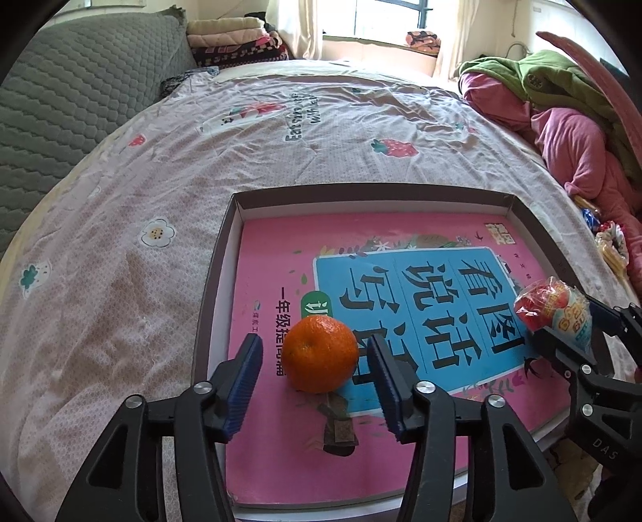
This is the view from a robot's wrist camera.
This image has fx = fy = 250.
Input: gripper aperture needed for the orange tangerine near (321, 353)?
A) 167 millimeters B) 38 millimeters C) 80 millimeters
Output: B
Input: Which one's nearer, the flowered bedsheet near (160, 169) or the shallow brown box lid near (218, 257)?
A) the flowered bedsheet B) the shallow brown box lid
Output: B
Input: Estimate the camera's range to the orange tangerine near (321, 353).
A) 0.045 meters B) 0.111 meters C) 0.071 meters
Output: B
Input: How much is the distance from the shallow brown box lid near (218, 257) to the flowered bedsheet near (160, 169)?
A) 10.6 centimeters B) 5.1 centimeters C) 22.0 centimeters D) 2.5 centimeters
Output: C
